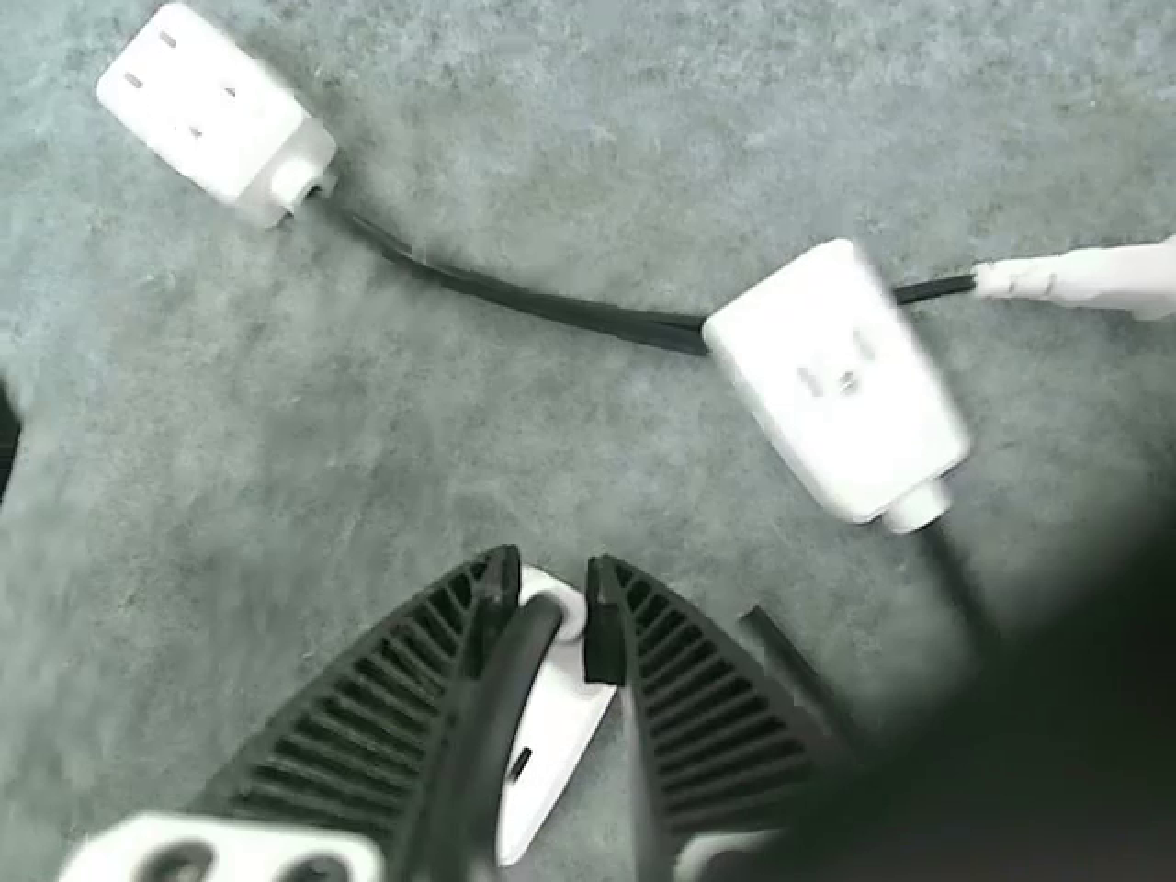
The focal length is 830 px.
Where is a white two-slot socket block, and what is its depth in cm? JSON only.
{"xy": [210, 100], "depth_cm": 18.4}
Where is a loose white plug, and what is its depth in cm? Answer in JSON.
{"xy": [1083, 278], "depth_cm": 16.7}
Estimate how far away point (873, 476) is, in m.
0.159
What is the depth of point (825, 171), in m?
0.192
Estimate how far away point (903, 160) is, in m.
0.191
